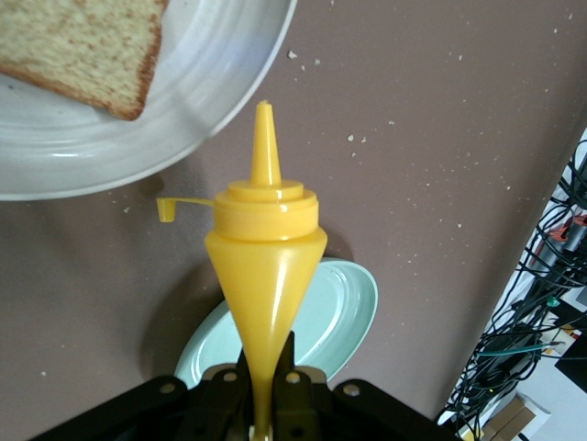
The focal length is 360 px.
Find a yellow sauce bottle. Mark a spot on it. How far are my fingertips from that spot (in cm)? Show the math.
Where the fingertips would meet: at (272, 351), depth: about 16.4 cm
Yellow sauce bottle: at (266, 243), depth: about 11.3 cm
Ahead = object depth - fingertip depth = 11.3 - 16.4 = -5.1 cm
Right of the fingertips: about 0.1 cm
Down from the fingertips: about -5.3 cm
Distance = sqrt(ahead^2 + right^2 + down^2) = sqrt((-5.1)^2 + 0.1^2 + (-5.3)^2) = 7.4 cm
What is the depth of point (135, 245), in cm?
20.6
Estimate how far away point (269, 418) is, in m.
0.123
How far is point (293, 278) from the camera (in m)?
0.119
